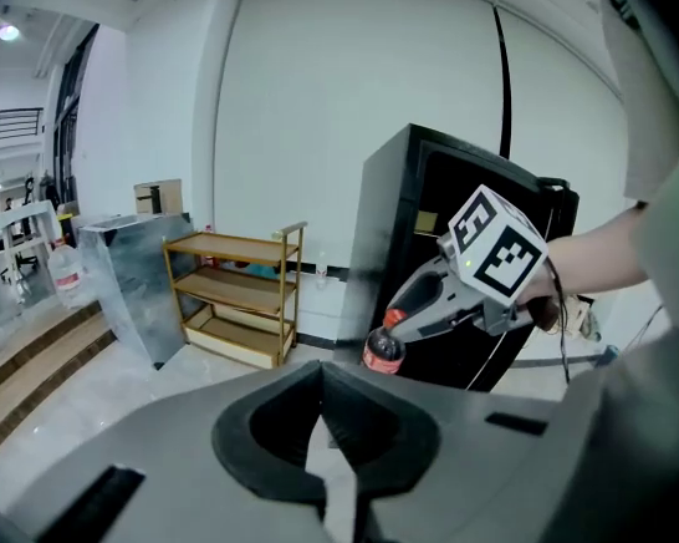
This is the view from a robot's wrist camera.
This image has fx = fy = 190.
Any shelf in view? Reply YES or NO.
=> YES
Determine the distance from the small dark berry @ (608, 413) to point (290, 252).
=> No small dark berry in view, so I can't say.
